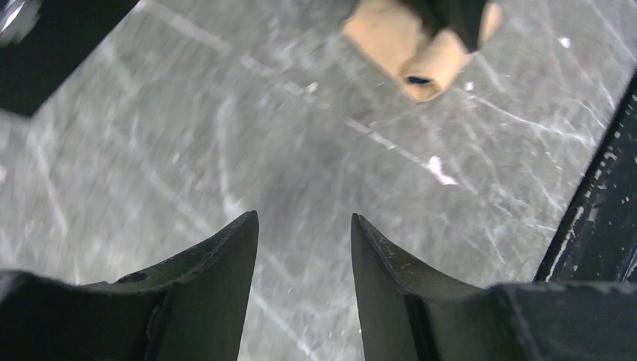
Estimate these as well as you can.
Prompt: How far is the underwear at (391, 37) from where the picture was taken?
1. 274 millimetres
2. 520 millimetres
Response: 1

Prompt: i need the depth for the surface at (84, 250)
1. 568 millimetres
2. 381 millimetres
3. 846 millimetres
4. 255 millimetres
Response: 4

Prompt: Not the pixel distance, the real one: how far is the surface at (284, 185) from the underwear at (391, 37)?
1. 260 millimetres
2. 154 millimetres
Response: 2

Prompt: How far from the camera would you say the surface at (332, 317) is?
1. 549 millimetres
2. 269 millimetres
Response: 2

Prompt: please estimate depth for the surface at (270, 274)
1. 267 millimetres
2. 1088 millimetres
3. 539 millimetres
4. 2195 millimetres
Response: 1

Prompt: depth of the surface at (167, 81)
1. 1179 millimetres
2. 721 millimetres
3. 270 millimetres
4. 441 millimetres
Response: 3

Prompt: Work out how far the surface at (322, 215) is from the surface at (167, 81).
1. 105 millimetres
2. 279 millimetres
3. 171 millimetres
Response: 3

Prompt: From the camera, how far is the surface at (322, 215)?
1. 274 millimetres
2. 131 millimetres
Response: 1

